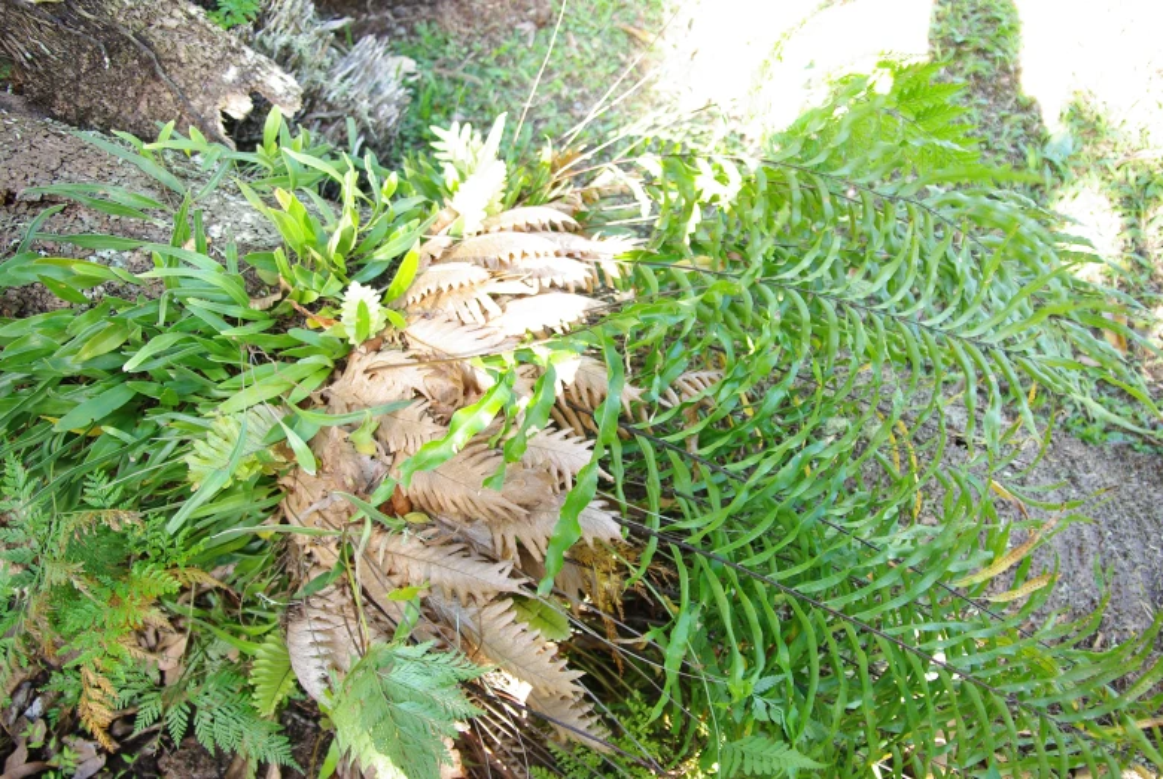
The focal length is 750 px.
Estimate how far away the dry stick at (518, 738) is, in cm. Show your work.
Opposite edges: (478, 719), (664, 771)
Physical size ≈ 40.0 cm
Apparent size = sqrt((664 - 478)^2 + (771 - 719)^2) = 193 px
Distance = focal length * physical size / apparent size = 750 * 40.0 / 193 = 155.4 cm
